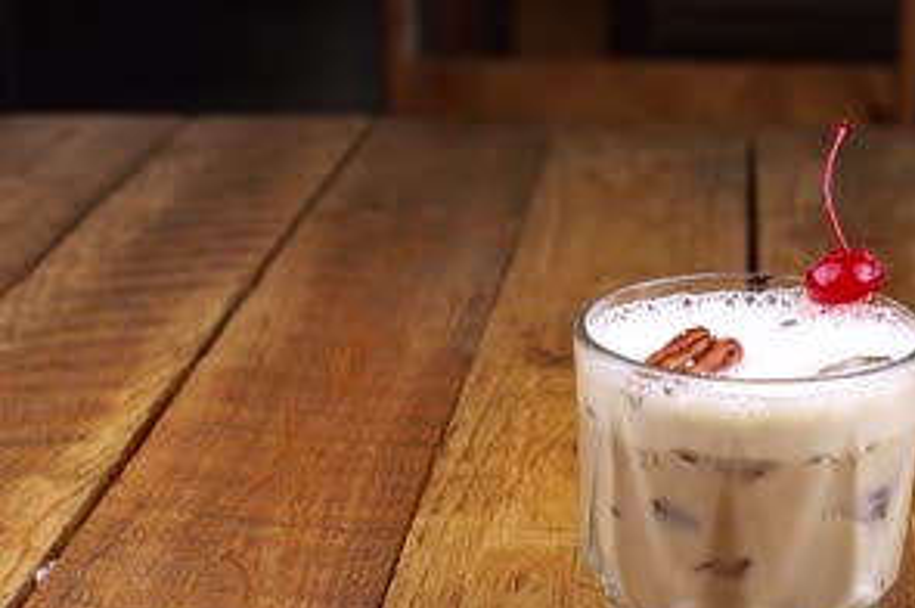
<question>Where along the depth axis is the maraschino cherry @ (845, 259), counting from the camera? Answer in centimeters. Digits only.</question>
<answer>81.2</answer>
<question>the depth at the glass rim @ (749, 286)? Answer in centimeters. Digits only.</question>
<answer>84.2</answer>
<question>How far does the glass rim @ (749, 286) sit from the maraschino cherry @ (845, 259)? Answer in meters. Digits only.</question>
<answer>0.039</answer>
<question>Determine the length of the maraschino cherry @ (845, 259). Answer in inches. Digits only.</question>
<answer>1.7</answer>
